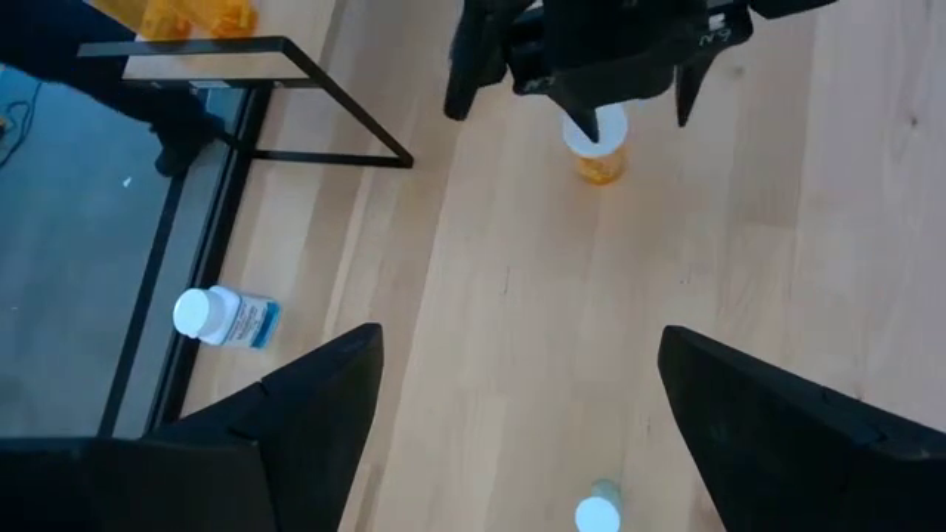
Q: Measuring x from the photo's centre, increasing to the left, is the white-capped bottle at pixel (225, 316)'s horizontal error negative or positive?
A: positive
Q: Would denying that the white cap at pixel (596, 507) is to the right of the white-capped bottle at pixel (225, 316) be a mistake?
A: yes
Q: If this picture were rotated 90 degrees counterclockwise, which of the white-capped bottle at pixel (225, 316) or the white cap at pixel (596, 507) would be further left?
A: the white-capped bottle
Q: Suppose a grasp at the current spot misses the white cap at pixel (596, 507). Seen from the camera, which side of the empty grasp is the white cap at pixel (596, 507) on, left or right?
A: right
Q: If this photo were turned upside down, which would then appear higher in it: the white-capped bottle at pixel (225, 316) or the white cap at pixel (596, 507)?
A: the white cap
